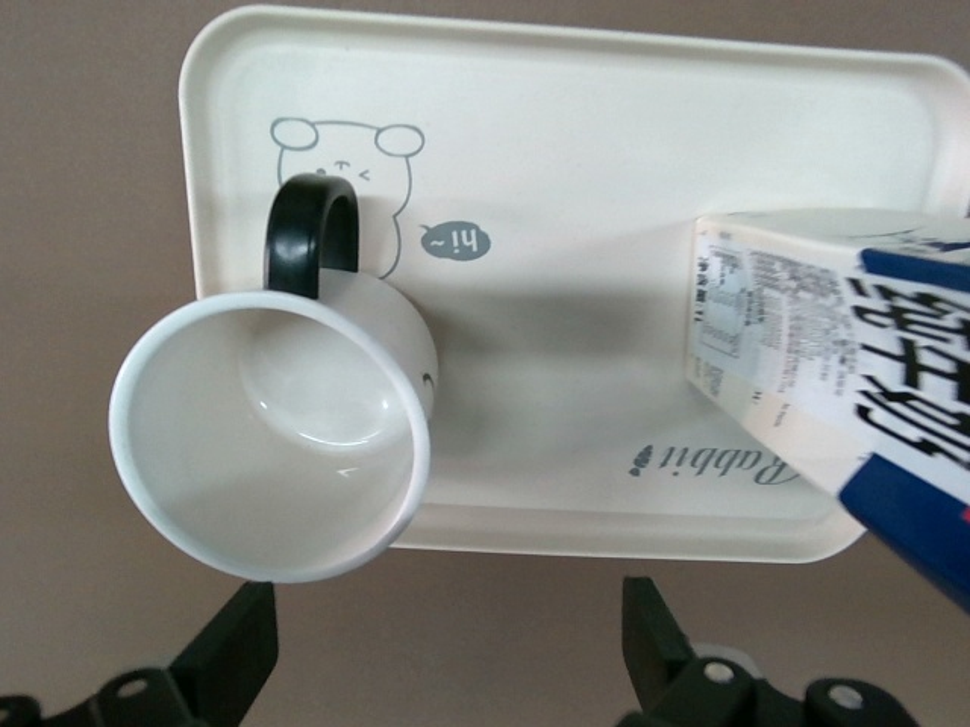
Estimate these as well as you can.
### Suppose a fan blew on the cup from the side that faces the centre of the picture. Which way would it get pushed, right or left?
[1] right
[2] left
2

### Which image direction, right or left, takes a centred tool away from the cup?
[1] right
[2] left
1

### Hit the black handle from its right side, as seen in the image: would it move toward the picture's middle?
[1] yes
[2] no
2

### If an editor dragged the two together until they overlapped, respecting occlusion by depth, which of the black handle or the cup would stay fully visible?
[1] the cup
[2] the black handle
2

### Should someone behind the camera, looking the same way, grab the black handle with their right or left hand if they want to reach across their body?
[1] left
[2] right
2

